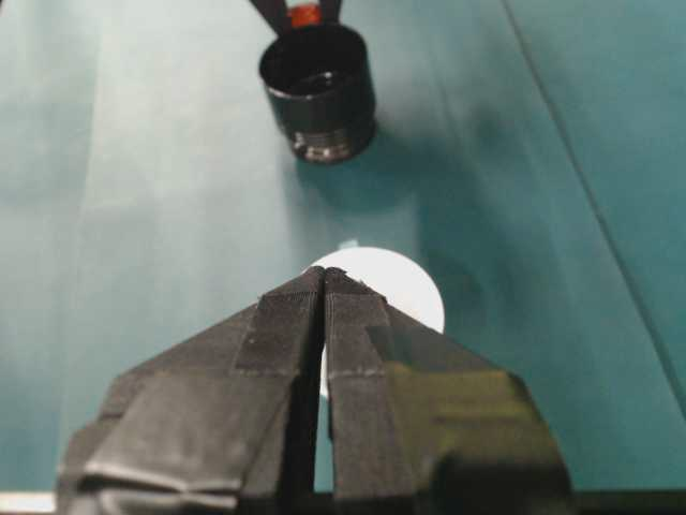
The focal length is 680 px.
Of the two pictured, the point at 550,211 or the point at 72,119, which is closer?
the point at 550,211

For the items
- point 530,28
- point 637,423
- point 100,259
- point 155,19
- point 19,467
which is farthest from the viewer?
point 155,19

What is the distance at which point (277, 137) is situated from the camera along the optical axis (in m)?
0.493

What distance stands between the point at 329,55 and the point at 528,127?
14.4 centimetres

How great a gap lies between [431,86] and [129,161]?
234mm

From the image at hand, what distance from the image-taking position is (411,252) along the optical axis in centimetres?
41.7

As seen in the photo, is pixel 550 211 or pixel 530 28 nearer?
pixel 550 211

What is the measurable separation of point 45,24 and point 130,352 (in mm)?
399

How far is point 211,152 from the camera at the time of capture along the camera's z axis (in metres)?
0.496

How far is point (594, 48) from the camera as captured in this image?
492mm

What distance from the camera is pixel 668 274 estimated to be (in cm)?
38.0

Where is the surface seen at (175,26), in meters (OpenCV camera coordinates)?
(-0.162, -0.235, 0.595)

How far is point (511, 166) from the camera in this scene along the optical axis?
442 millimetres

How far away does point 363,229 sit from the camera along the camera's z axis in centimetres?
43.3

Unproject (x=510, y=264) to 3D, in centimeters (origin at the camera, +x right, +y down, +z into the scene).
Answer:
(9.2, -1.5, 40.0)

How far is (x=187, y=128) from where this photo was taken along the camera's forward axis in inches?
20.31

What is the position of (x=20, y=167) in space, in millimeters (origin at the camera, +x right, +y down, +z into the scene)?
(-264, -96, 523)

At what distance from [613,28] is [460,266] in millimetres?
245

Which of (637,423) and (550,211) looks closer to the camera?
(637,423)

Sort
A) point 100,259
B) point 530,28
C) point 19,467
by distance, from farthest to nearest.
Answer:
point 530,28
point 100,259
point 19,467

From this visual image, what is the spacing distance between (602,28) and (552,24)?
3.8 centimetres

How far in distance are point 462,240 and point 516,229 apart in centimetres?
3.4

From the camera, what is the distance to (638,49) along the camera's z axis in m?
0.484
